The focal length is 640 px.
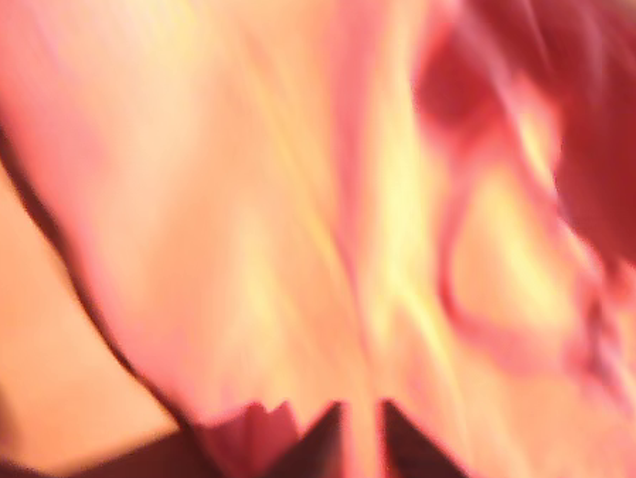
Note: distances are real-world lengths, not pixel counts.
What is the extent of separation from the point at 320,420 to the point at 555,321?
11.7cm

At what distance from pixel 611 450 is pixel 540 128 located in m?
0.110

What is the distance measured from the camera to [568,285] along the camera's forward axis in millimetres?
209

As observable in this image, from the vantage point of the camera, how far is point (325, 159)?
7.56 inches

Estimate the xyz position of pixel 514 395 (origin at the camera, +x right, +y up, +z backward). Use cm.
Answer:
(6.2, -5.0, -19.8)

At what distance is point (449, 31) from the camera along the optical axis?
21.0 cm

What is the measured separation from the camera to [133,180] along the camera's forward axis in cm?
17.6

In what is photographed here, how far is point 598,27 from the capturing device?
22.7 cm

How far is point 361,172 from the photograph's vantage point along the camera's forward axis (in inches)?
7.67

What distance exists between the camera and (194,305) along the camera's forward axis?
0.576 ft

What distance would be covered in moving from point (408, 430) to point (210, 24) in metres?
0.130

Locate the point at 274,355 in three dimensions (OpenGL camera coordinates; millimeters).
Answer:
(-12, -33, -180)

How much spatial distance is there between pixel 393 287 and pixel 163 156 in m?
0.076

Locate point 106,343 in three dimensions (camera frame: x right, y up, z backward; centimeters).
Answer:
(-5.5, -2.8, -17.0)

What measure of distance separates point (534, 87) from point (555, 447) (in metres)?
0.120

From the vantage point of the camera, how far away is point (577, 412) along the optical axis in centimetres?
20.3

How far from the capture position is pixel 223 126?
185 millimetres

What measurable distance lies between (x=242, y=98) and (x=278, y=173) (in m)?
0.023
